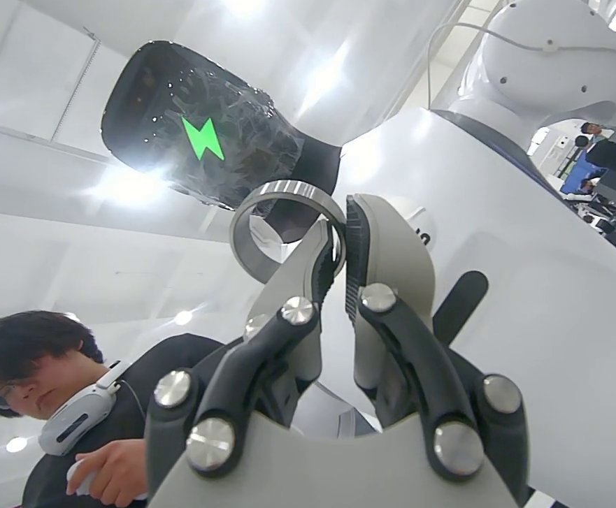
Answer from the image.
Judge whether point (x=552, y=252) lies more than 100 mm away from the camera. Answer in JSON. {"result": true}
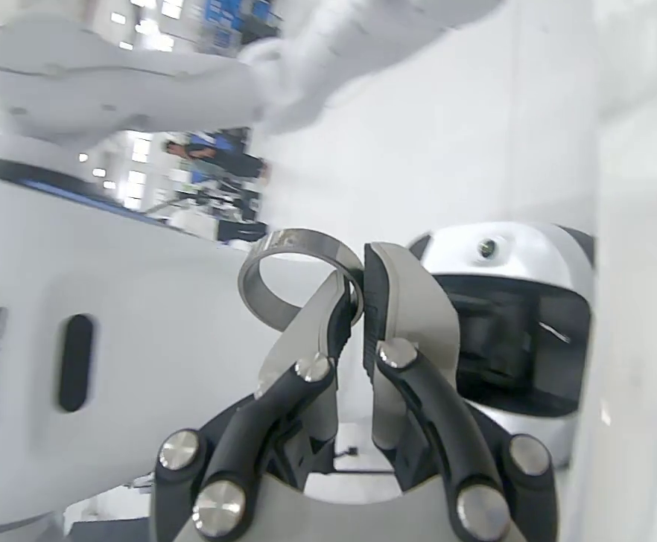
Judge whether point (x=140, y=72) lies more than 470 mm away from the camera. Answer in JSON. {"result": false}
